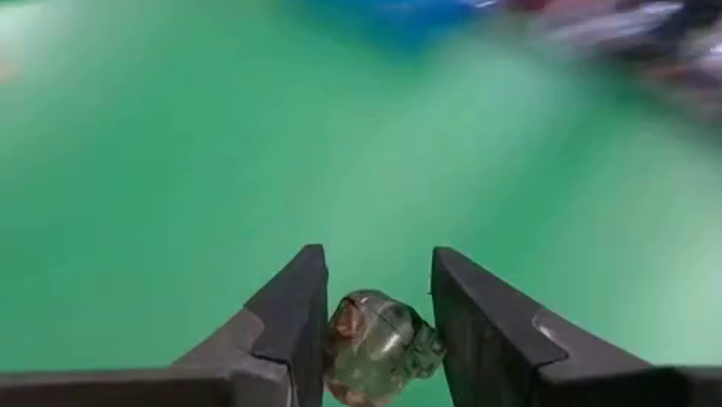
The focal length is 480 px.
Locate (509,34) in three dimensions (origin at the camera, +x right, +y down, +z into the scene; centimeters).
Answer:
(12.5, -14.3, 40.6)

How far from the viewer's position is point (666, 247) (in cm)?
23.3

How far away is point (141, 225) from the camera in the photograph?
13.9 cm

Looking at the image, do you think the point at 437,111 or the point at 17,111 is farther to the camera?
the point at 437,111

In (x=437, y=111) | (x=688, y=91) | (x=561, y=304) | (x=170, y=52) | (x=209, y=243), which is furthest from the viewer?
(x=688, y=91)

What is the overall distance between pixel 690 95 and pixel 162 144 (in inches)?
18.12

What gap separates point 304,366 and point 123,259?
0.08 metres

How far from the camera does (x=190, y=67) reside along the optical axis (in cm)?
21.6

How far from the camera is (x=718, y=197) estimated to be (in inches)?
11.71

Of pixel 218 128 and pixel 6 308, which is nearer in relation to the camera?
pixel 6 308

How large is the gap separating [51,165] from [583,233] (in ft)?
0.69

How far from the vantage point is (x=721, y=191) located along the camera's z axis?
1.000ft

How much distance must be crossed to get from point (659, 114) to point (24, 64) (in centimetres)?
41.0

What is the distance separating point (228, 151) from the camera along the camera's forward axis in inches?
7.07

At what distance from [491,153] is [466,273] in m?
0.17

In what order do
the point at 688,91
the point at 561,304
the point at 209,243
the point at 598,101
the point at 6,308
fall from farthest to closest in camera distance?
the point at 688,91 > the point at 598,101 > the point at 561,304 > the point at 209,243 > the point at 6,308

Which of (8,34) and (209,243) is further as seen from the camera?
(8,34)

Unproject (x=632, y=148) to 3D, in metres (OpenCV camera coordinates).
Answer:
(0.172, -0.035, 0.311)

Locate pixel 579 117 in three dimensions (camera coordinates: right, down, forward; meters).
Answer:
(0.144, -0.057, 0.322)

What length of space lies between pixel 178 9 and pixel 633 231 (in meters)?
0.26

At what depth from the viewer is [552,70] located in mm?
372

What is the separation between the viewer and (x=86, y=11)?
222 millimetres

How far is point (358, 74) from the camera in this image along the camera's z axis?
26.6 cm
